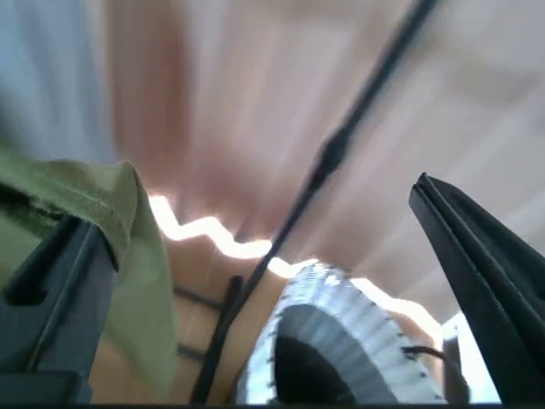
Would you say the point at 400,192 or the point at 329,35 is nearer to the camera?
the point at 329,35

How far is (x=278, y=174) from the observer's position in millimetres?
970

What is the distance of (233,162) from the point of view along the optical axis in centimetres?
97.6

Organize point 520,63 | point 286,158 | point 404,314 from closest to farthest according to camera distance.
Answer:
point 520,63 → point 286,158 → point 404,314

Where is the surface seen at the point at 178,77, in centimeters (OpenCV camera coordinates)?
(-20.1, -27.2, 80.8)

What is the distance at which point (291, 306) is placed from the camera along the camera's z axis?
0.883 metres

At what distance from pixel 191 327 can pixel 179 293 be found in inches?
4.09

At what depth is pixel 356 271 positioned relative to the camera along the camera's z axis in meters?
1.258

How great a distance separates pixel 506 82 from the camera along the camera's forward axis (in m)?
0.670

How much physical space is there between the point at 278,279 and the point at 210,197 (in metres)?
0.336

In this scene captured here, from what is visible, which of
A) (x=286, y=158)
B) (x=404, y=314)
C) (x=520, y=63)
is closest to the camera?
(x=520, y=63)

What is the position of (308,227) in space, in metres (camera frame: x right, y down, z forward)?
(0.107, 0.070, 1.134)

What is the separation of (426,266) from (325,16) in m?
0.800

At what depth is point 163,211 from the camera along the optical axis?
46.91 inches

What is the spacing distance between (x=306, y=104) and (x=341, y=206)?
0.334 m

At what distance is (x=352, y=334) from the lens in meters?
0.863

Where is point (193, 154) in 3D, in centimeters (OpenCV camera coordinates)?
(-20.4, -13.1, 98.7)

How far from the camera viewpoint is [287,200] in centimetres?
104.4

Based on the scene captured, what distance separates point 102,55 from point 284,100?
1.331ft

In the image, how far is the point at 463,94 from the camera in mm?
704

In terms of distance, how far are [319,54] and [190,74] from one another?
0.275 meters

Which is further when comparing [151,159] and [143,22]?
[151,159]

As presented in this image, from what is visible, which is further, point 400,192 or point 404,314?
point 404,314
